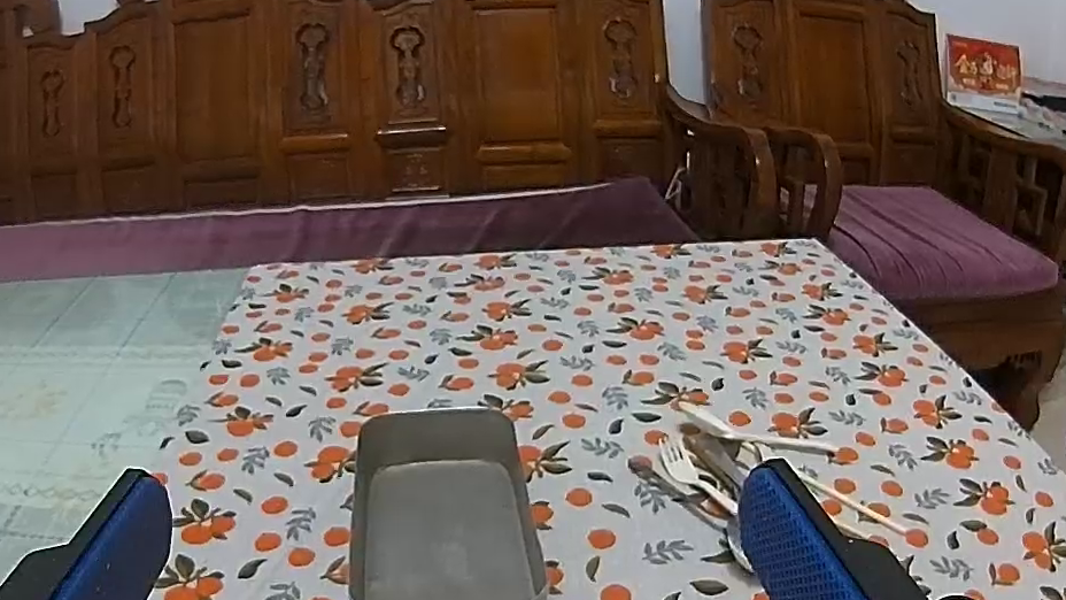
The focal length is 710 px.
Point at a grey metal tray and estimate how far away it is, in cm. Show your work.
Pixel: (447, 572)
Opposite edges: (352, 541), (536, 531)
Span in the image = √((536 − 352)² + (541 − 531)²) = 184 px
Actual span ≈ 13.3 cm
Distance = focal length × actual span ÷ span in the image = 710 × 13.3 ÷ 184 = 51.3 cm
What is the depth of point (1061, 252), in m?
1.100
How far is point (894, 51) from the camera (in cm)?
151.5
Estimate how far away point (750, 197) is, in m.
1.071
